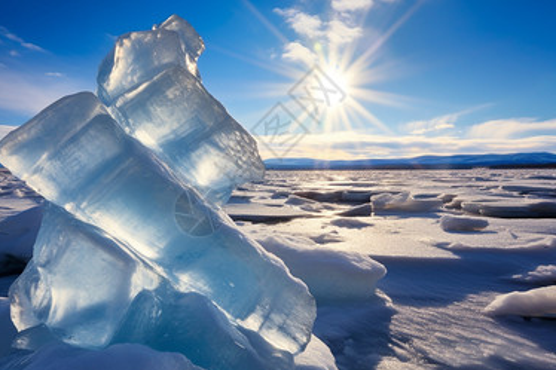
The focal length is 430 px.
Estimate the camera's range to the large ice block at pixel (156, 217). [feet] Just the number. 4.2
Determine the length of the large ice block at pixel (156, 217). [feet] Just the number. 3.5
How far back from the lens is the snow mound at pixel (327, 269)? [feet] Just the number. 6.7
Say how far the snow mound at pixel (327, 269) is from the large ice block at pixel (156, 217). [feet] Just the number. 3.4
